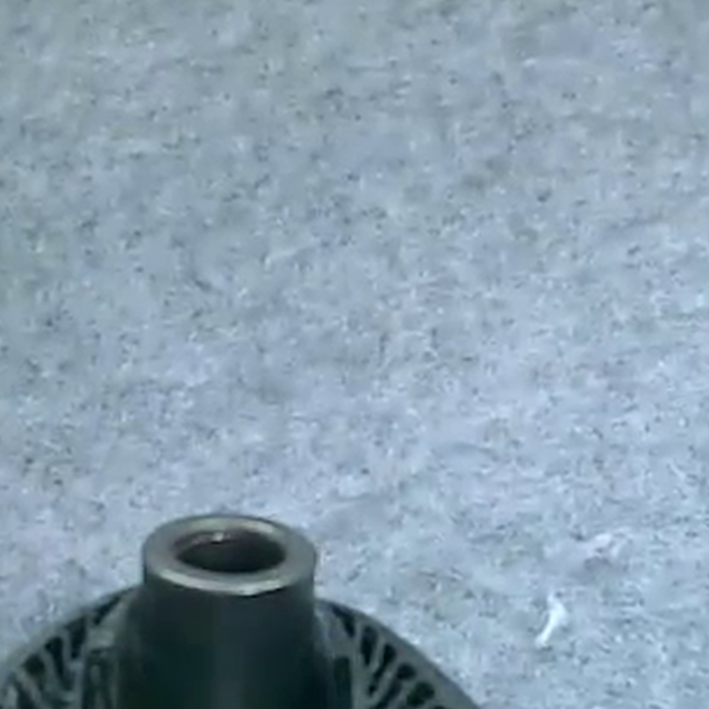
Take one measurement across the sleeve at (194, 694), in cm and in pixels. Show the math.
Actual size ≈ 2.4 cm
Edges: (113, 703), (332, 681)
Size in the image = √((332 − 113)² + (703 − 681)²) = 220 px
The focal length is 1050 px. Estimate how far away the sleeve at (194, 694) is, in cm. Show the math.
Depth = focal length × actual size / size in the image = 1050 × 2.4 / 220 = 11.5 cm
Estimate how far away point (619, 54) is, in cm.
28.8
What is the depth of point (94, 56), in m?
0.314
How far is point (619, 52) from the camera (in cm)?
28.8
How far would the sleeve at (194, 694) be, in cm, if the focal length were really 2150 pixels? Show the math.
Depth = focal length × actual size / size in the image = 2150 × 2.4 / 220 = 23.5 cm
